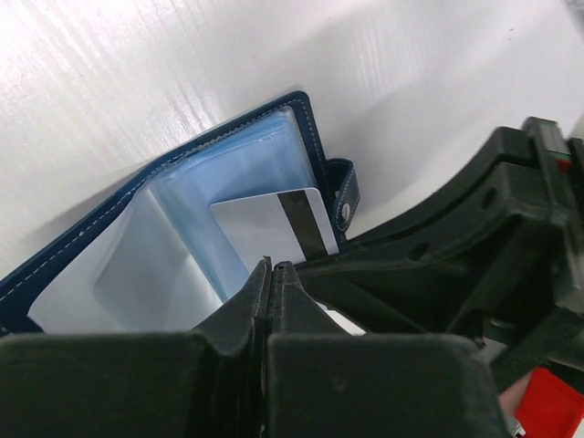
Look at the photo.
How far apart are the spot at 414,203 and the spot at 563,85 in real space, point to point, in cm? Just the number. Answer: 16.8
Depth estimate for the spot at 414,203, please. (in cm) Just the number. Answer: 25.4
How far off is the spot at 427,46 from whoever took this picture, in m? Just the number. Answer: 0.200
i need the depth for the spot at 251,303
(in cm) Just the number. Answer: 9.6
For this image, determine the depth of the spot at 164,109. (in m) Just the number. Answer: 0.145
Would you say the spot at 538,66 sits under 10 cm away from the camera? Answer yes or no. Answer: no
